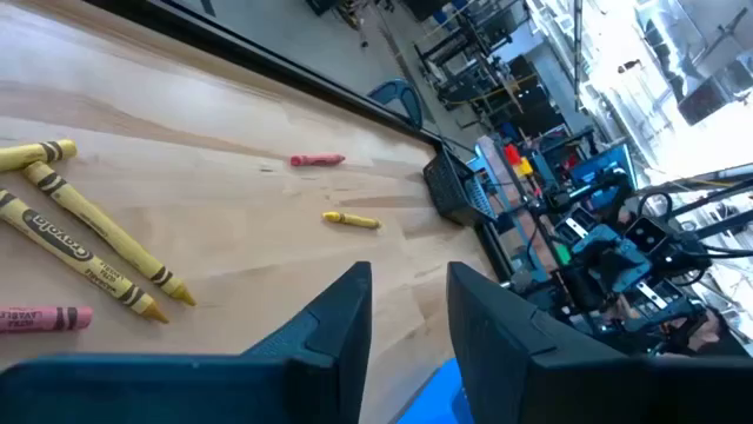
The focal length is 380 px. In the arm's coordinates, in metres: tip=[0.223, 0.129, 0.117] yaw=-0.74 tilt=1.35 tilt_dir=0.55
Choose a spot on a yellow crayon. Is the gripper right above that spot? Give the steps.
Yellow crayon: at (40, 174)
Where the gripper would land: (154, 408)
Offset right in the picture ≈ -0.093 m
Offset up in the picture ≈ 0.065 m
Picture right, in the arm's axes = (cos(yaw), sin(yaw)) = (cos(-0.74), sin(-0.74)) = (0.738, -0.674)
Picture up, in the arm's axes = (-sin(yaw), cos(yaw)) = (0.674, 0.738)
Move = offset right * picture right + offset up * picture up = -0.093 * (0.738, -0.674) + 0.065 * (0.674, 0.738) = (-0.025, 0.111) m
Goal = tip + move = (0.223, 0.129) + (-0.025, 0.111) = (0.198, 0.240) m
Length of the move = sqrt((-0.025)^2 + 0.111^2) = 0.114 m
Lined up (within 0.02 m)? 0.114 >= 0.02, so no
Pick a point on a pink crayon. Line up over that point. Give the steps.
Pink crayon: at (48, 318)
Where the gripper would land: (154, 408)
Offset right in the picture ≈ -0.056 m
Offset up in the picture ≈ 0.012 m
Picture right, in the arm's axes = (cos(yaw), sin(yaw)) = (cos(-0.74), sin(-0.74)) = (0.738, -0.674)
Picture up, in the arm's axes = (-sin(yaw), cos(yaw)) = (0.674, 0.738)
Move = offset right * picture right + offset up * picture up = -0.056 * (0.738, -0.674) + 0.012 * (0.674, 0.738) = (-0.033, 0.047) m
Goal = tip + move = (0.223, 0.129) + (-0.033, 0.047) = (0.190, 0.176) m
Length of the move = sqrt((-0.033)^2 + 0.047^2) = 0.057 m
Lined up before the move (within 0.02 m)? 0.057 >= 0.02, so no
